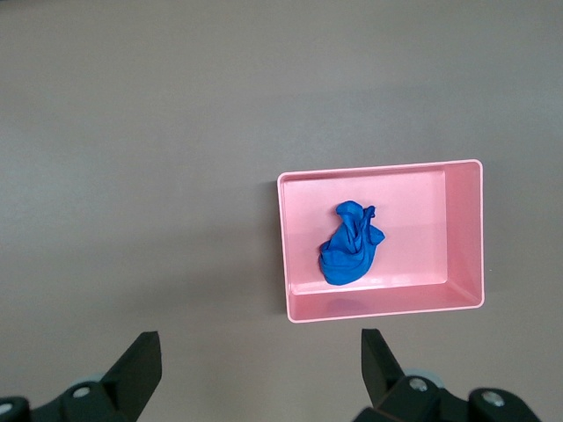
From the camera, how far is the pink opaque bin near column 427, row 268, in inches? 25.3 in or so.
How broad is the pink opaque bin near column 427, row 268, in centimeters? That'd be about 33.4 cm.
